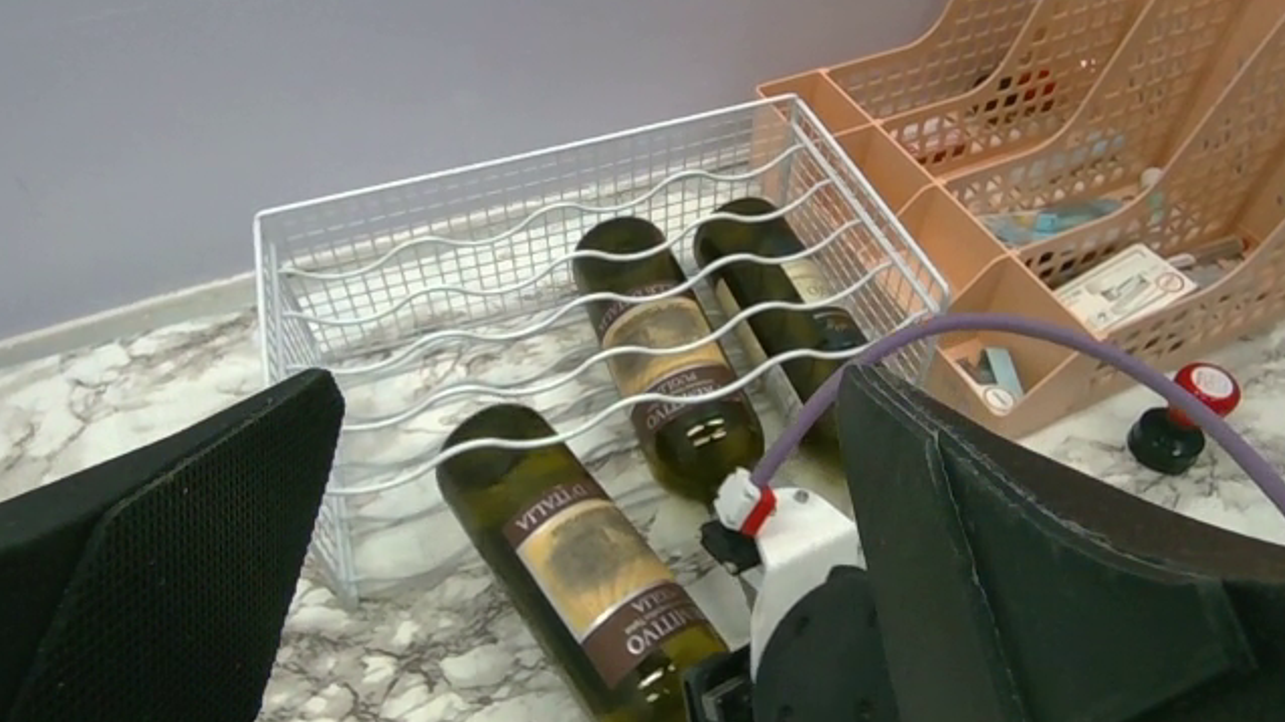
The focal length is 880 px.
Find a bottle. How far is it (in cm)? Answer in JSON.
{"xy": [624, 632], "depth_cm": 40.1}
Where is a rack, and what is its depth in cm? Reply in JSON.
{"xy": [1158, 81], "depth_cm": 66.2}
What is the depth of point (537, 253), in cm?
72.1
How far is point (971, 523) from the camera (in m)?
0.096
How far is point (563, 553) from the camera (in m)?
0.432
